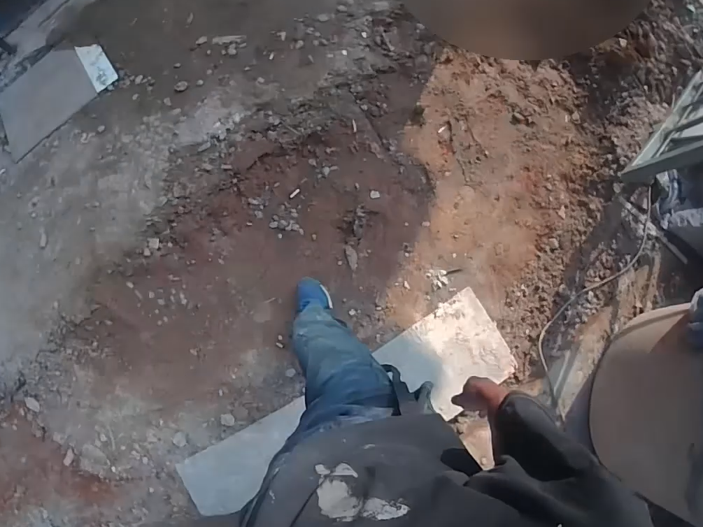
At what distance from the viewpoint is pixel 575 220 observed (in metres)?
1.411

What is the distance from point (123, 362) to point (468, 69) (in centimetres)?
171.0

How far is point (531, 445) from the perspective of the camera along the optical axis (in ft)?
0.962

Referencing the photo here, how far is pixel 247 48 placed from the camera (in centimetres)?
141.8

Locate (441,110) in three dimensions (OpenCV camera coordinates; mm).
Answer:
(354, -550, 1497)

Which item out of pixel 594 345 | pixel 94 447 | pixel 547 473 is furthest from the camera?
pixel 94 447

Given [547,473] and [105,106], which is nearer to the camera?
[547,473]

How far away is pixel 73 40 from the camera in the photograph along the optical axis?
4.596ft

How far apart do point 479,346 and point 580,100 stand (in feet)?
3.534

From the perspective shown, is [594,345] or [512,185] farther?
[512,185]

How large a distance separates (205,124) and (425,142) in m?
0.772

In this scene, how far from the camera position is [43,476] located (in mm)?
1305

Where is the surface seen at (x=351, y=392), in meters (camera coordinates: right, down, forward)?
(0.006, 0.180, 0.586)

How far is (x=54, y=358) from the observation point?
51.62 inches

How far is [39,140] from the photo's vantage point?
1333mm

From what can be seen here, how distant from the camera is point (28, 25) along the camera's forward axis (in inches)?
53.29

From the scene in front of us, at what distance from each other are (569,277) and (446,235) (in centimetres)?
48.4

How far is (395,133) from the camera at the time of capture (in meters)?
1.477

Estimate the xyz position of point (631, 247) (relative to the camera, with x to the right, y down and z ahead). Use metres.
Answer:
(1.038, -0.060, 1.316)

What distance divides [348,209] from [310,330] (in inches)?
27.74

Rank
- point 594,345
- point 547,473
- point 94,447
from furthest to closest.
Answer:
point 94,447, point 594,345, point 547,473

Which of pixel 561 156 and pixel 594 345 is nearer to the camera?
pixel 594 345

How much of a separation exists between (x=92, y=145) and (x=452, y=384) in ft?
4.912
